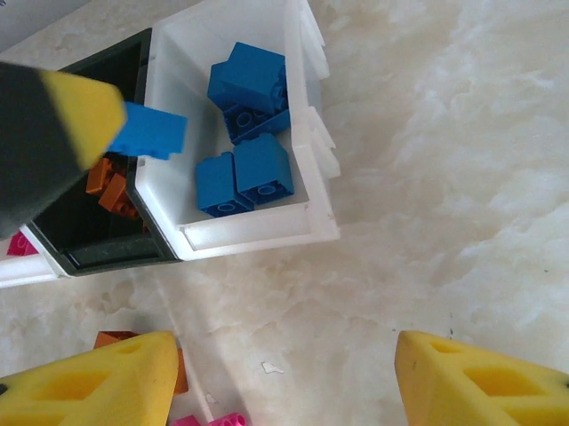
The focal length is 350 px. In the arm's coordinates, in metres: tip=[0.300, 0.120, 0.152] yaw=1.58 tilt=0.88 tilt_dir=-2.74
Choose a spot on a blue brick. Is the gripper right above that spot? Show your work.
Blue brick: pixel (261, 160)
Where the gripper would land: (382, 343)
Gap right in the image ≈ -0.066 m
Gap up in the image ≈ 0.123 m
Image right, in the arm's axes = (cos(yaw), sin(yaw)) = (cos(1.58), sin(1.58)) = (-0.009, 1.000)
Image up, in the arm's axes = (-sin(yaw), cos(yaw)) = (-1.000, -0.009)
Move = gap right × image right + gap up × image up = -0.066 × (-0.009, 1.000) + 0.123 × (-1.000, -0.009) = (-0.122, -0.067) m
Target = tip + move = (0.300, 0.120) + (-0.122, -0.067) = (0.178, 0.053) m
Length of the move = √((-0.122)² + (-0.067)²) = 0.139 m
Lined up (within 0.02 m)? 0.139 ≥ 0.02, so no
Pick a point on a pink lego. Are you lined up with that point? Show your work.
Pink lego: pixel (20, 248)
Where the gripper would land: (382, 343)
Gap right in the image ≈ -0.346 m
Gap up in the image ≈ 0.090 m
Image right, in the arm's axes = (cos(yaw), sin(yaw)) = (cos(1.58), sin(1.58)) = (-0.009, 1.000)
Image up, in the arm's axes = (-sin(yaw), cos(yaw)) = (-1.000, -0.009)
Move = gap right × image right + gap up × image up = -0.346 × (-0.009, 1.000) + 0.090 × (-1.000, -0.009) = (-0.087, -0.347) m
Target = tip + move = (0.300, 0.120) + (-0.087, -0.347) = (0.213, -0.227) m
Length of the move = √((-0.087)² + (-0.347)²) = 0.358 m
Lined up (within 0.02 m)? 0.358 ≥ 0.02, so no
